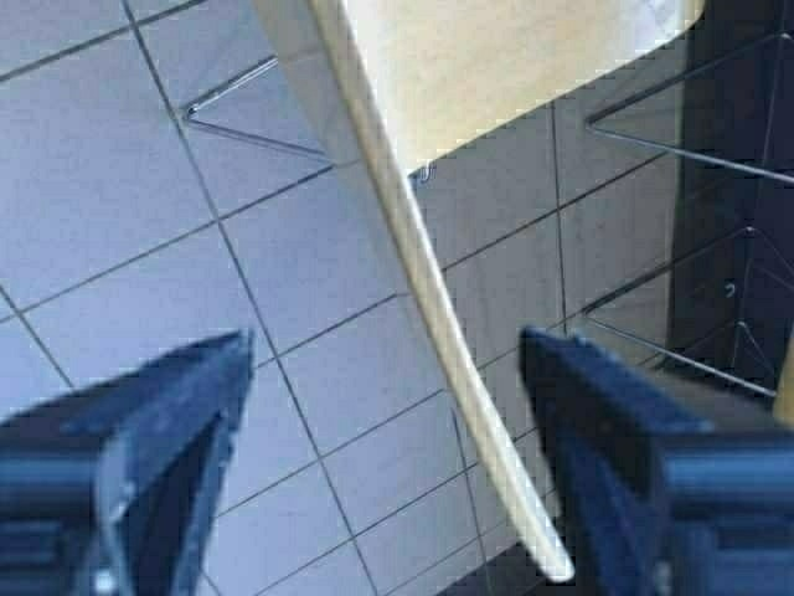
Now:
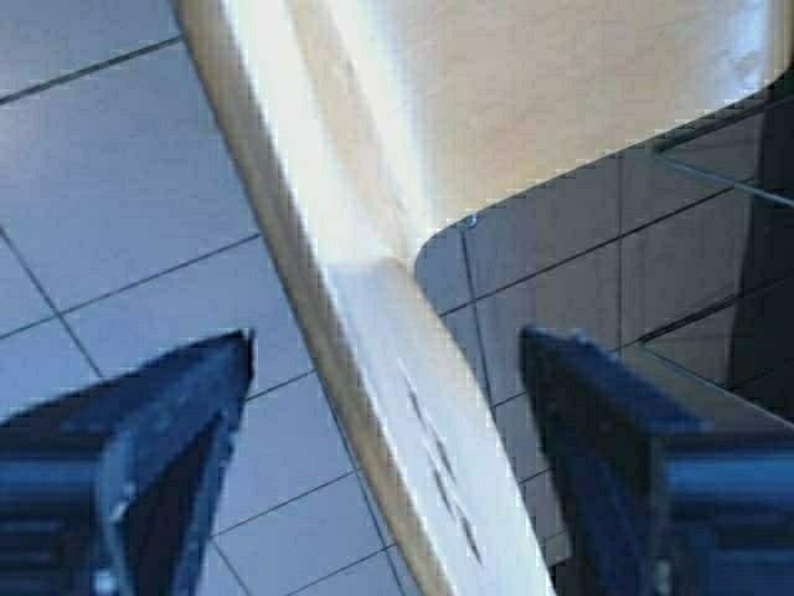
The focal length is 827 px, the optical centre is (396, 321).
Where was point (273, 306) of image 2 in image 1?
[231, 294]
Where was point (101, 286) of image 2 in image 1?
[60, 281]
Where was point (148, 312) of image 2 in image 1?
[108, 306]
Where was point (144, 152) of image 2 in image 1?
[98, 143]
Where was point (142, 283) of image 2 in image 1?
[101, 277]
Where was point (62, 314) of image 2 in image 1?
[22, 313]
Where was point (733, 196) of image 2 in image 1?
[660, 165]
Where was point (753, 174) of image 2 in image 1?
[676, 144]
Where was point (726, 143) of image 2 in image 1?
[649, 113]
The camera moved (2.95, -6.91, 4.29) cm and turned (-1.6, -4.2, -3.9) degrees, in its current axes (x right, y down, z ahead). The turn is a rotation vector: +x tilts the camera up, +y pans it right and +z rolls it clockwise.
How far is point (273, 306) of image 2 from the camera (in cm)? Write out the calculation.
In image 1: (231, 294)
Lens distortion: small
Corrected for the turn = (231, 294) rotated by (1.6, 4.2, 3.9) degrees = (296, 262)
Disparity in y = 262 - 306 = -44 px
Pixels from centre = 262 - 321 = -59 px
Depth = (focal length * move down - pixels from centre * move ahead) / disparity = (827 * (-6.91) - (-59) * 4.29) / (-44) = (-5714.57 - (-253.11)) / (-44) = -5461.46 / (-44) = 124.1 cm
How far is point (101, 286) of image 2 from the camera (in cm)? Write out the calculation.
In image 1: (60, 281)
Lens distortion: small
Corrected for the turn = (60, 281) rotated by (1.6, 4.2, 3.9) degrees = (132, 239)
Disparity in y = 239 - 286 = -47 px
Pixels from centre = 239 - 321 = -82 px
Depth = (focal length * move down - pixels from centre * move ahead) / disparity = (827 * (-6.91) - (-82) * 4.29) / (-47) = (-5714.57 - (-351.78)) / (-47) = -5362.79 / (-47) = 114.1 cm
